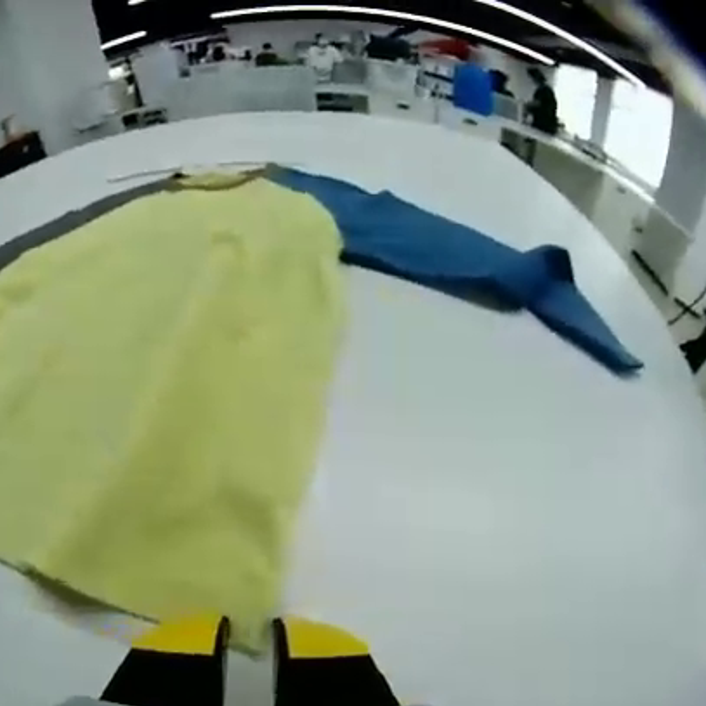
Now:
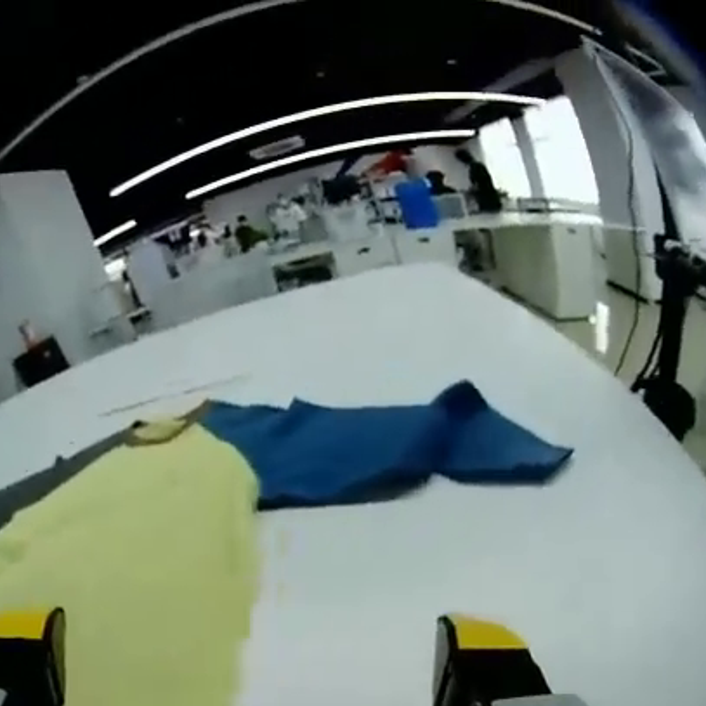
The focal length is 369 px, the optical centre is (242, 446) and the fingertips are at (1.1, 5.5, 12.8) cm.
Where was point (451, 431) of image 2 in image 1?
[546, 280]
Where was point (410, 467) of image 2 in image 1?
[509, 287]
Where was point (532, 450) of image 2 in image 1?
[610, 341]
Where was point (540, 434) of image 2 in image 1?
[615, 334]
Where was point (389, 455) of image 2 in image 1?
[488, 267]
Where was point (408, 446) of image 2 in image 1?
[508, 270]
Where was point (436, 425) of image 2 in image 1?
[535, 267]
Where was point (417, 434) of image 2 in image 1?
[516, 265]
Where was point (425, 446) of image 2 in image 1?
[525, 278]
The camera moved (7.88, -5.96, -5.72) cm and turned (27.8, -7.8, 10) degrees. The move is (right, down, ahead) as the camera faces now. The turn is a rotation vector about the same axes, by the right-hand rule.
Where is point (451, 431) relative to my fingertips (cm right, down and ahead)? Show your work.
In image 1: (546, 280)
Lens distortion: too large to triangulate
Depth ≈ 26.2 cm
Right of the camera ≈ 16.8 cm
Down from the camera ≈ -1.3 cm
Offset = (right, down, depth) − fingertips = (16.8, -1.3, 26.2) − (1.1, 5.5, 12.8) = (15.7, -6.8, 13.4) cm
Between the fingers? no
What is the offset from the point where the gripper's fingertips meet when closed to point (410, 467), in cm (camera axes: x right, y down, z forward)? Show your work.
In image 1: (509, 287)
Lens distortion: too large to triangulate
Depth ≈ 24.4 cm
Right of the camera ≈ 11.9 cm
Down from the camera ≈ 1.5 cm
Offset = (right, down, depth) − fingertips = (11.9, 1.5, 24.4) − (1.1, 5.5, 12.8) = (10.8, -4.0, 11.6) cm
Between the fingers? no
